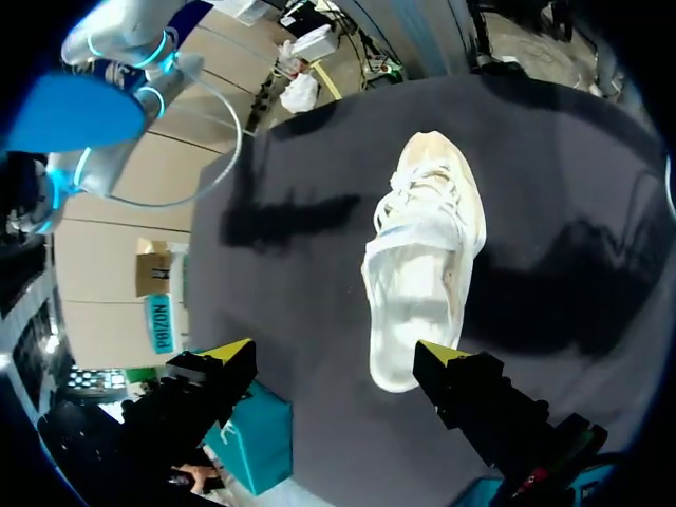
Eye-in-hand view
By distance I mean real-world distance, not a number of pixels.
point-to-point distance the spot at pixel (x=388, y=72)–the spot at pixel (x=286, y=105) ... 103.3cm
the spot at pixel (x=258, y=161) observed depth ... 50.3cm
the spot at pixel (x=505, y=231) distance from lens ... 21.0cm
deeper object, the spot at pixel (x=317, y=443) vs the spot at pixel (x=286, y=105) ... the spot at pixel (x=286, y=105)
